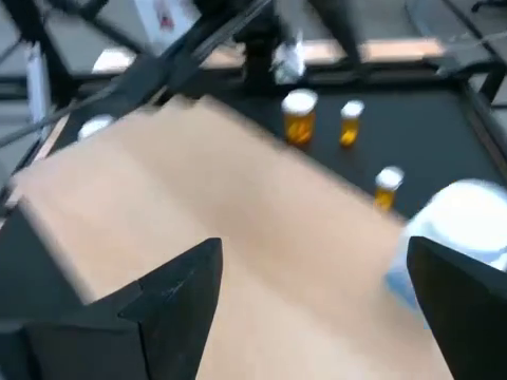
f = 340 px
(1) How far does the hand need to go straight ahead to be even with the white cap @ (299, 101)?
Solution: about 41.9 centimeters
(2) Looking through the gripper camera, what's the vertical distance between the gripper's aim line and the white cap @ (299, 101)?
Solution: up: 0.3 centimeters
